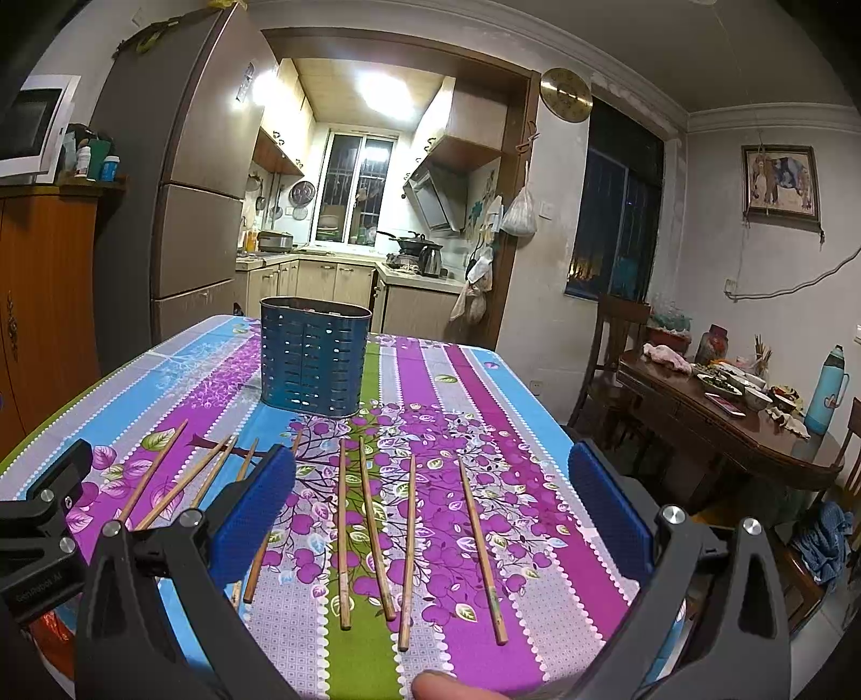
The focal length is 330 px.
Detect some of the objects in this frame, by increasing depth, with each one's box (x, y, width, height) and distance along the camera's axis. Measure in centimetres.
wooden chopstick: [398, 455, 18, 197], 16.3 cm
wooden chopstick: [457, 458, 51, 188], 16.9 cm
wooden chopstick: [359, 437, 37, 185], 18.1 cm
blue metal basket: [261, 297, 110, 121], 39.6 cm
white plastic bag: [500, 163, 38, 73], 147.3 cm
wooden chair: [567, 295, 84, 153], 179.2 cm
electric kettle: [418, 242, 24, 35], 216.5 cm
range hood: [404, 165, 64, 70], 225.2 cm

